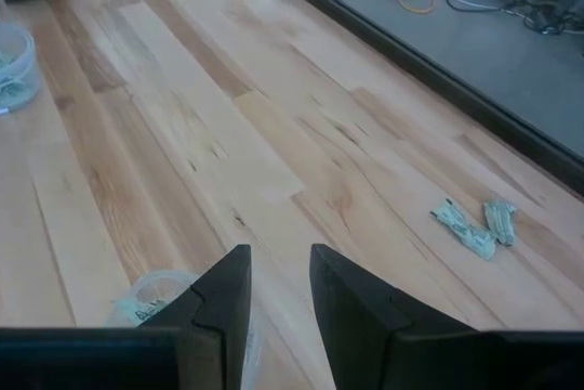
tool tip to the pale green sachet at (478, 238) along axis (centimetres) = 17.4
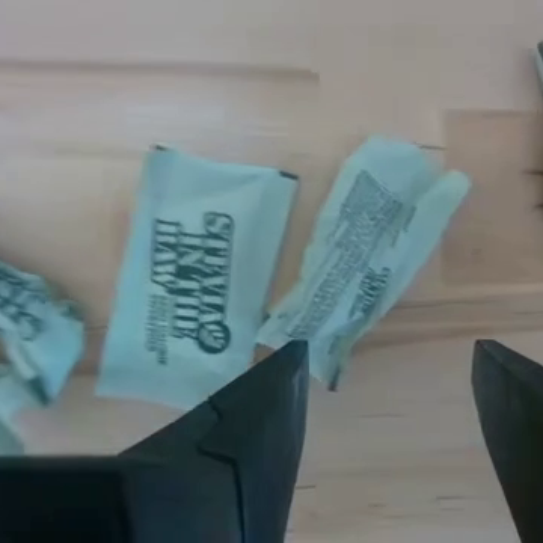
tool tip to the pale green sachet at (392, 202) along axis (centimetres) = 2.4
